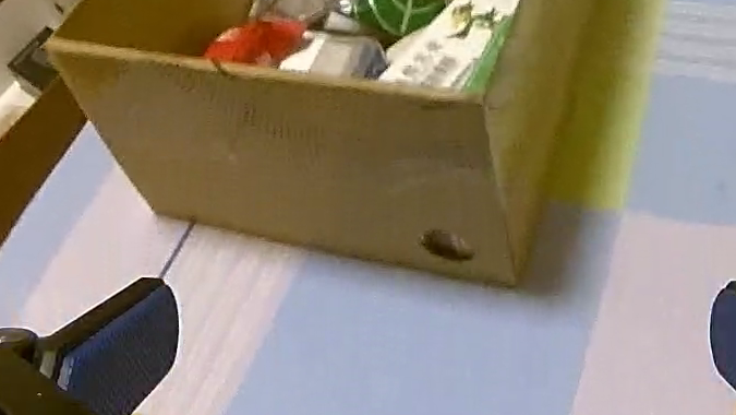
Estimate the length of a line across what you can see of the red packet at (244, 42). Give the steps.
True span: about 5.3 cm
Endpoints: (209, 42), (302, 42)
Span in the image = 302 - 209 = 93 px
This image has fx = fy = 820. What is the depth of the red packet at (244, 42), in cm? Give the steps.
Depth = focal length * true span / span in the image = 820 * 5.3 / 93 = 46.7 cm
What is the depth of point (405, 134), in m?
0.302
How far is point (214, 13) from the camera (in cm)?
46.6
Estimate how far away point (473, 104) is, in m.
0.277
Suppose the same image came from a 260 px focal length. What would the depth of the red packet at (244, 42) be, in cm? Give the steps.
Depth = focal length * true span / span in the image = 260 * 5.3 / 93 = 14.8 cm
